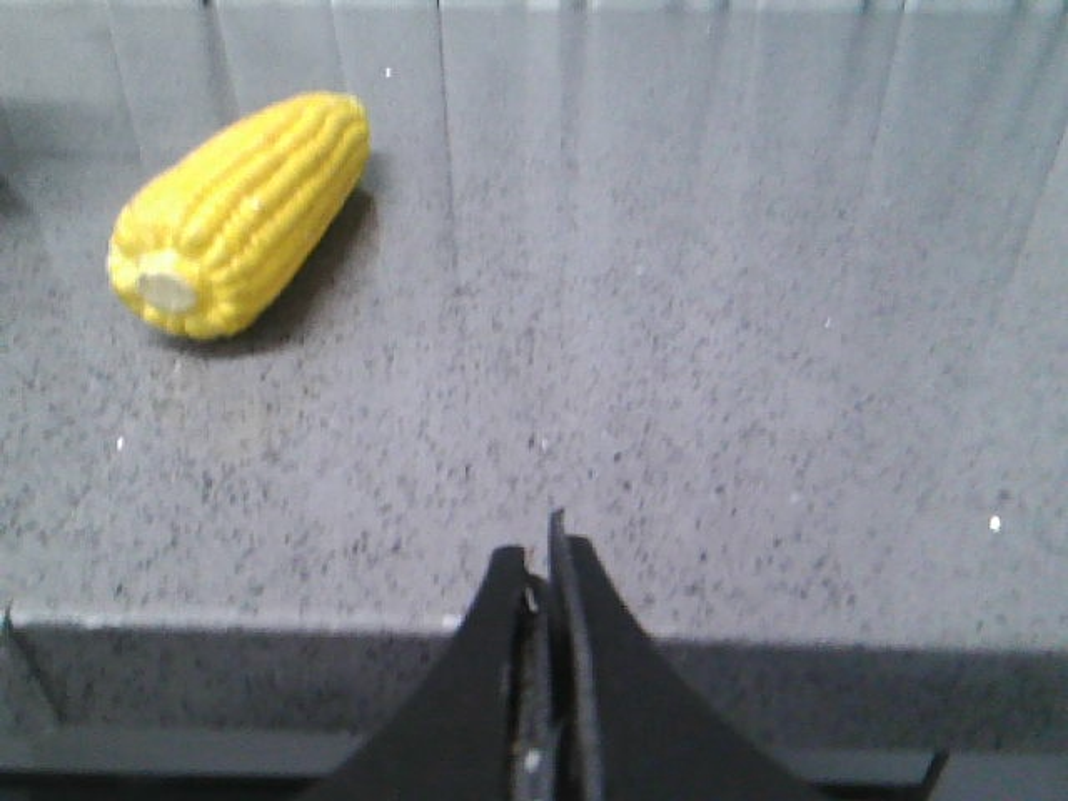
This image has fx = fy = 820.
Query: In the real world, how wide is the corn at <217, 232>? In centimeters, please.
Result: around 5.3 cm
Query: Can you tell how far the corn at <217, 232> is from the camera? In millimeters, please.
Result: around 250 mm
